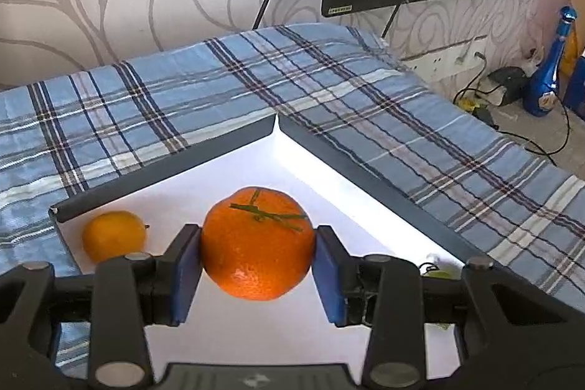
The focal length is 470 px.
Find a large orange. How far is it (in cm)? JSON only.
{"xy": [258, 245], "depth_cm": 13.2}
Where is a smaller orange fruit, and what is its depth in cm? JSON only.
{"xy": [115, 234], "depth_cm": 25.0}
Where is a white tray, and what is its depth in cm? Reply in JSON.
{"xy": [391, 220], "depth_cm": 27.3}
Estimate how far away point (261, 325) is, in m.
0.236
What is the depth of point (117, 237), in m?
0.250
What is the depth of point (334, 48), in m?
0.500
